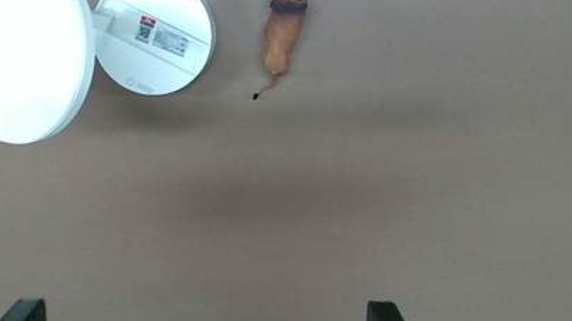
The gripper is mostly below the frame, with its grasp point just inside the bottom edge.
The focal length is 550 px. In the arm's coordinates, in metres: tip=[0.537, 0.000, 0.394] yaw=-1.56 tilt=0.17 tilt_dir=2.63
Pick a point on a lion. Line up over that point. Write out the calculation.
Lion: at (282, 25)
Spot straight below the gripper: (266, 76)
Error right in the image ≈ 0.017 m
Error up in the image ≈ 0.056 m
Image right, in the arm's axes = (cos(yaw), sin(yaw)) = (cos(-1.56), sin(-1.56)) = (0.011, -1.000)
Image up, in the arm's axes = (-sin(yaw), cos(yaw)) = (1.000, 0.011)
Move = error right × image right + error up × image up = 0.017 × (0.011, -1.000) + 0.056 × (1.000, 0.011) = (0.056, -0.016) m
New position = tip + move = (0.537, 0.000) + (0.056, -0.016) = (0.593, -0.016) m
Length of the move = √(0.056² + (-0.016)²) = 0.058 m
Lined up before moving (within 0.02 m)? 0.058 ≥ 0.02, so no
